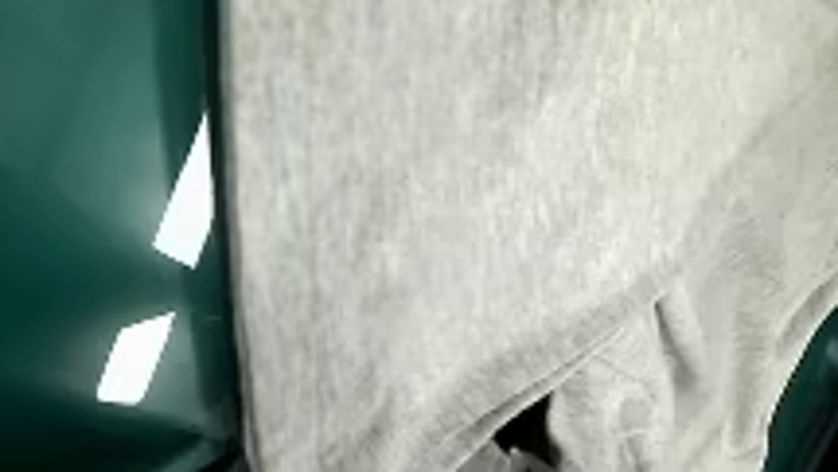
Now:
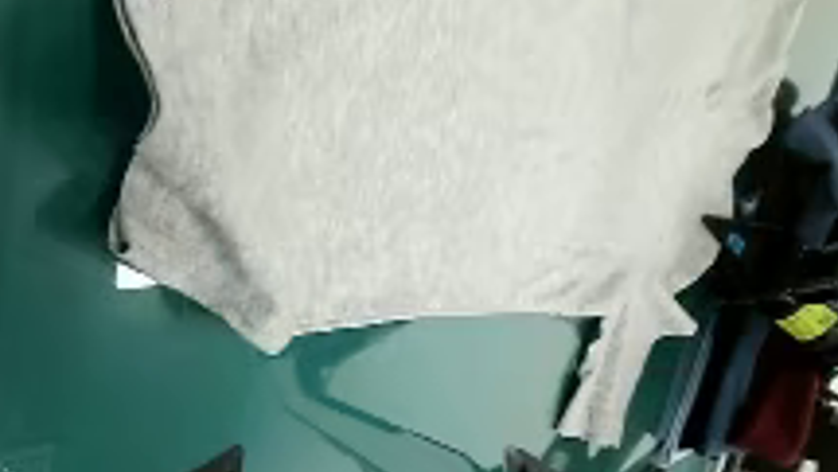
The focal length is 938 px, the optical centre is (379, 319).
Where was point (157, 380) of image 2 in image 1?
out of view
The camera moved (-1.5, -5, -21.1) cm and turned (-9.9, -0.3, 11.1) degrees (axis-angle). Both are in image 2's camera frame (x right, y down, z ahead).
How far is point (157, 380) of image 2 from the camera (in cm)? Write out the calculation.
Same point in image 1: out of view, so can't triangulate
Estimated depth ≈ 27.9 cm
